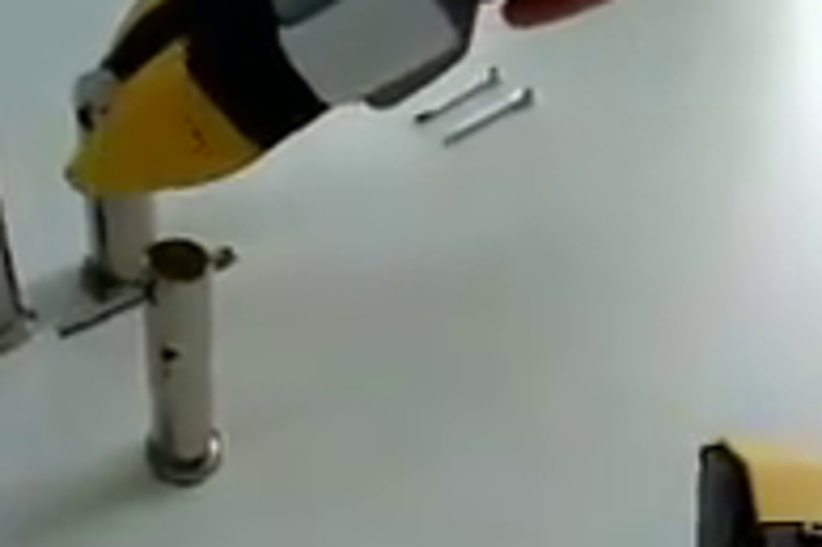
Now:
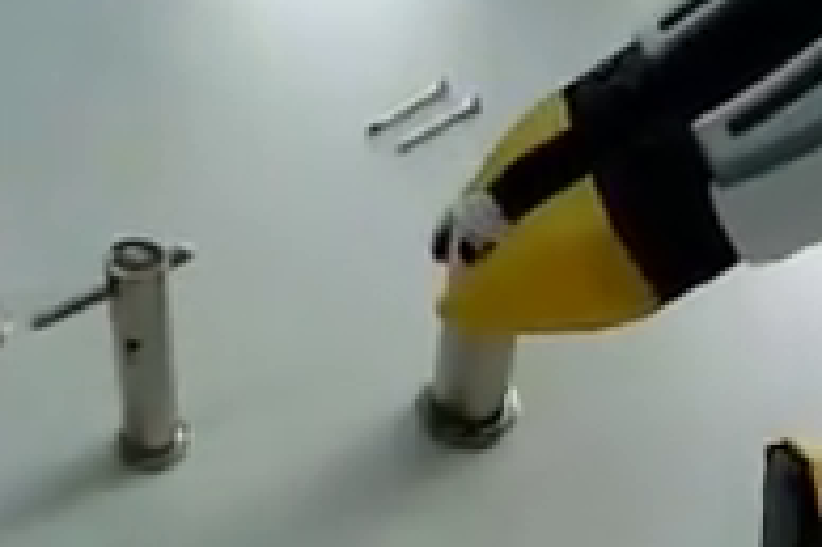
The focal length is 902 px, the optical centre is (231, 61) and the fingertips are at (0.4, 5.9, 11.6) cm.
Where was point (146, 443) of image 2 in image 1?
[178, 453]
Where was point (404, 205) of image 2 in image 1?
[449, 200]
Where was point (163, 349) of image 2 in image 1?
[202, 358]
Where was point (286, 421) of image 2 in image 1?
[321, 428]
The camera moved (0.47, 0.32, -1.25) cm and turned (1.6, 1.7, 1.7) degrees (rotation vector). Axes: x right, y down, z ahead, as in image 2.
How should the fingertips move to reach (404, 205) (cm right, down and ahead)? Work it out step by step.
In image 1: (449, 200)
Lens distortion: too large to triangulate
Depth by eye ≈ 30.7 cm
Right of the camera = (x − centre x) × depth ÷ focal length = (404 − 231) × 30.7 ÷ 902 = 5.9 cm
Down from the camera = (y − centre y) × depth ÷ focal length = (205 − 61) × 30.7 ÷ 902 = 4.9 cm
From the fingertips = (right, down, depth) − fingertips = (5.9, 4.9, 30.7) − (0.4, 5.9, 11.6) = (5.5, -1.0, 19.1) cm
If I closed now, would that point be between the fingertips? no
